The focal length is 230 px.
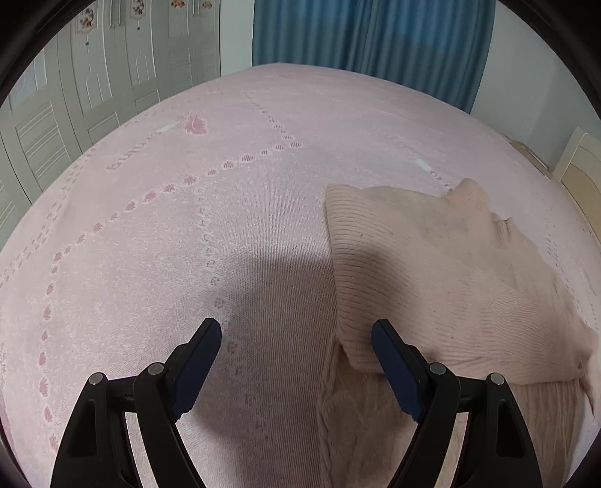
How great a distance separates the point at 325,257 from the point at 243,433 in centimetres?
13.5

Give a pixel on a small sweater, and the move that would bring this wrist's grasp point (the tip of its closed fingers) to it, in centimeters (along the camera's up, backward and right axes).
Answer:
(432, 262), offset (3.3, -3.9, 11.3)

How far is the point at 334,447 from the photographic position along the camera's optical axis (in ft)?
0.314

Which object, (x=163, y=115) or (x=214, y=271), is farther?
(x=163, y=115)

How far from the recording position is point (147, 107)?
3.353 ft

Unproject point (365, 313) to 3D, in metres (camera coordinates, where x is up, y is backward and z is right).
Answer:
(-0.032, -0.131, 0.041)

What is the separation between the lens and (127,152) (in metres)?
0.282

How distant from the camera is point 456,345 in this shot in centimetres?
13.0

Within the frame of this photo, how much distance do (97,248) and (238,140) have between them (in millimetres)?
231

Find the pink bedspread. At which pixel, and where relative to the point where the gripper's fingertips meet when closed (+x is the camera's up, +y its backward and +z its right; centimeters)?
[187, 225], offset (6.6, -5.7, -9.7)

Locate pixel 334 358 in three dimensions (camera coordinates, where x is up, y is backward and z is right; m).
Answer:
(-0.059, -0.129, 0.022)

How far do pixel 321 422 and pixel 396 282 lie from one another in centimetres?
10.0

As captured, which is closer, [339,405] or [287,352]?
[339,405]

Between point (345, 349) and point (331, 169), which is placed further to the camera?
point (331, 169)

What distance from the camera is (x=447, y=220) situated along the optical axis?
20.8cm

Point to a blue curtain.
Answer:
[375, 38]

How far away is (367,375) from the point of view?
0.120 meters

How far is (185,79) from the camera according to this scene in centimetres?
121.1

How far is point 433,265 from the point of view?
0.168 metres

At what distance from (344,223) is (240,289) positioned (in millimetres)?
87
